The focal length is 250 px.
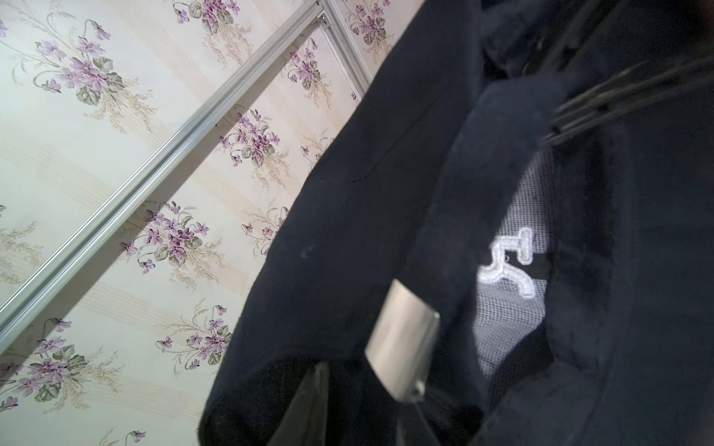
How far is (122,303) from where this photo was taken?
397mm

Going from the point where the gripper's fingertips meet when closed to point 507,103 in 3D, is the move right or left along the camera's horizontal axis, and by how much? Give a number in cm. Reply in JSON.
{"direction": "right", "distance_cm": 4.6}

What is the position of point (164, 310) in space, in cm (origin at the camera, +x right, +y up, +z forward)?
(-32.9, -14.7, 43.7)

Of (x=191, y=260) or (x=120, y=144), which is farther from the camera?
(x=191, y=260)

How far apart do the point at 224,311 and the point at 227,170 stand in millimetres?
264

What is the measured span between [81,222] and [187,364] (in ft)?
0.926

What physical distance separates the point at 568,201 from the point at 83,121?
550 mm

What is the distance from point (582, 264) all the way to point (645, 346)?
0.035 m

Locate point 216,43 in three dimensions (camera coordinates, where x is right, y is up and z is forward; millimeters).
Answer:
(-247, 303, 456)

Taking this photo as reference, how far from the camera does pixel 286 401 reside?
89 mm

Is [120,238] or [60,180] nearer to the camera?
[60,180]

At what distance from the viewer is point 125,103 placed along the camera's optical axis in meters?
0.381

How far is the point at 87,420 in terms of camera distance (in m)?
0.376

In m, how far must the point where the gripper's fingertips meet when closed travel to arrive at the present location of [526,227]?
0.103

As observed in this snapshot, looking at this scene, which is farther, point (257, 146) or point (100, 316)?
point (257, 146)

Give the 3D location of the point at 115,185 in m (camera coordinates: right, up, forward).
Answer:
(-0.360, 0.050, 0.380)

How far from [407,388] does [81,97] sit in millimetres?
526

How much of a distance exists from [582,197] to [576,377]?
7.4 centimetres

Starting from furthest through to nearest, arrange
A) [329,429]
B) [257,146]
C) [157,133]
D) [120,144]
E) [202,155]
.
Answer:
[257,146] > [202,155] > [157,133] > [120,144] > [329,429]

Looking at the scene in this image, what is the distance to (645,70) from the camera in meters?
0.074

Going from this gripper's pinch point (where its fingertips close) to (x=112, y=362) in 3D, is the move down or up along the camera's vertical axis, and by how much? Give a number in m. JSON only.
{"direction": "down", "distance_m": 0.160}

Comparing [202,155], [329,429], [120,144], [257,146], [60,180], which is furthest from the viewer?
[257,146]

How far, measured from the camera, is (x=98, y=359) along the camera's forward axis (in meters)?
0.381

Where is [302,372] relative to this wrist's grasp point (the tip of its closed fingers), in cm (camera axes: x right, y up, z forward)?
(-1.8, 0.1, -0.8)

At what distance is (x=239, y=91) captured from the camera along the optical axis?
44.5 cm

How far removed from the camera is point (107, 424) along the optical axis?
0.392 metres

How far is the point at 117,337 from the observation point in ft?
1.299
